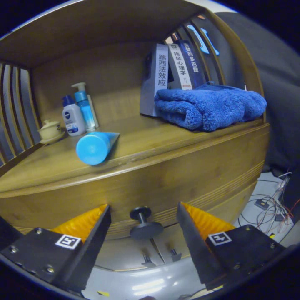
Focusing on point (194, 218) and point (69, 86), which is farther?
point (69, 86)

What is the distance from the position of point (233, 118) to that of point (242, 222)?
937 millimetres

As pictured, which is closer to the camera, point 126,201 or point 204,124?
point 126,201

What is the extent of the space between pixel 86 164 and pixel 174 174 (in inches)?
3.76

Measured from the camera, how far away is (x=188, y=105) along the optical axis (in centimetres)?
16.2

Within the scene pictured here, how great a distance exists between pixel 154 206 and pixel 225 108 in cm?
16.4

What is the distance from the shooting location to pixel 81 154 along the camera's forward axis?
112 mm

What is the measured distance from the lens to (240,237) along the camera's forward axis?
0.175 ft

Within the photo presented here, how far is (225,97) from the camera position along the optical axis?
0.481ft

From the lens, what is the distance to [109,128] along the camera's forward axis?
335mm

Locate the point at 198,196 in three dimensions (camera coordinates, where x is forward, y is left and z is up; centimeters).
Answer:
(16.9, -6.8, -7.2)

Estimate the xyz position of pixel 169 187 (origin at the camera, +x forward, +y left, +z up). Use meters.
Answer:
(0.147, -0.023, -0.048)

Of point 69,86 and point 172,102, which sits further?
point 69,86

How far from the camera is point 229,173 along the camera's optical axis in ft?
0.579

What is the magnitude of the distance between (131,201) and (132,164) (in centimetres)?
4.8

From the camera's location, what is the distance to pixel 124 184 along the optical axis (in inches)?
5.08

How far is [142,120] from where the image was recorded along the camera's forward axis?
1.120 feet
